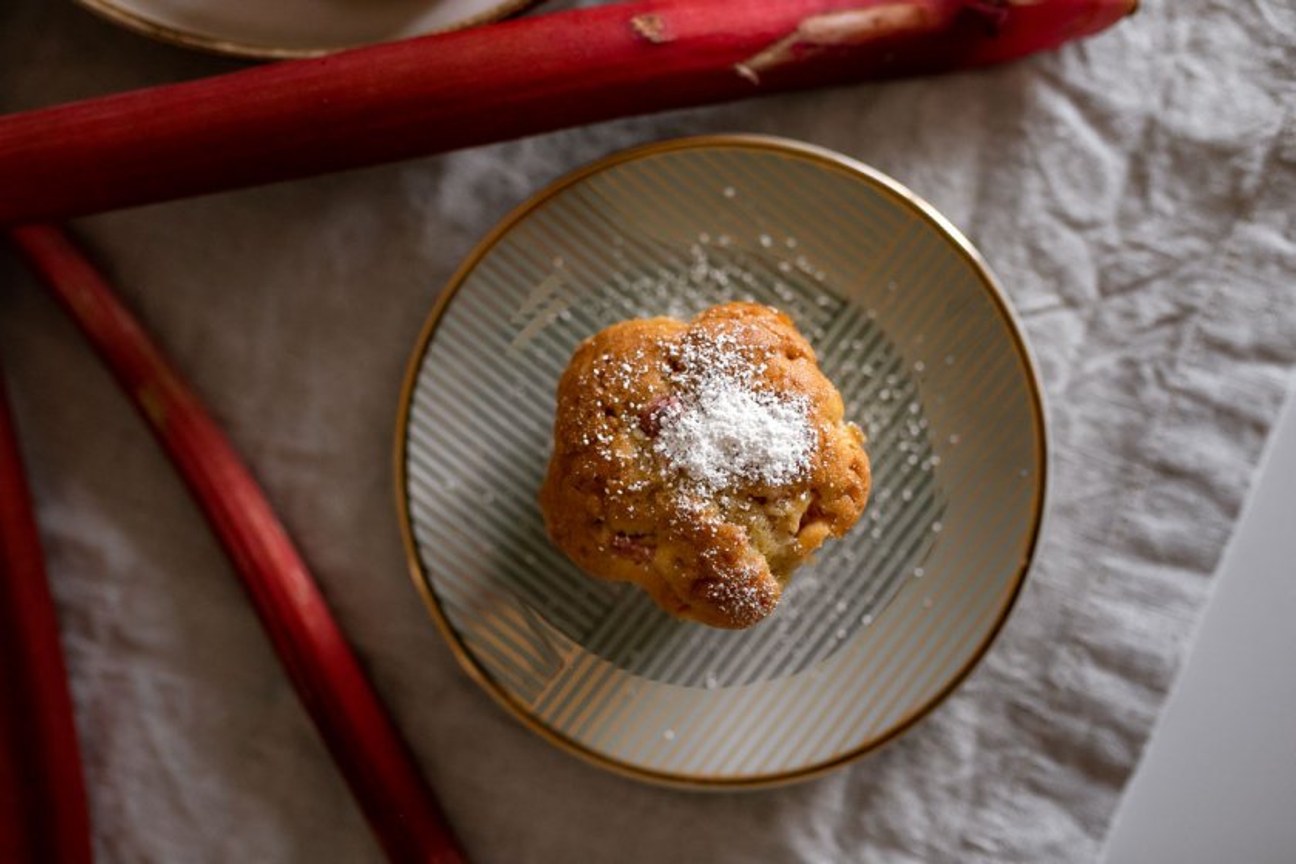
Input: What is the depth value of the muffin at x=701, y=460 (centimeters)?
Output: ~36.4 cm.
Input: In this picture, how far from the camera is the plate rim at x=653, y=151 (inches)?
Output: ~15.8 in.
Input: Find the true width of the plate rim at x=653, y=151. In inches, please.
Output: ~6.2 in.
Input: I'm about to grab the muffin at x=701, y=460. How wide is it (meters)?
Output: ~0.070 m.
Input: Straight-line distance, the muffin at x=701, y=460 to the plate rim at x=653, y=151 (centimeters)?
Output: ~8.4 cm.
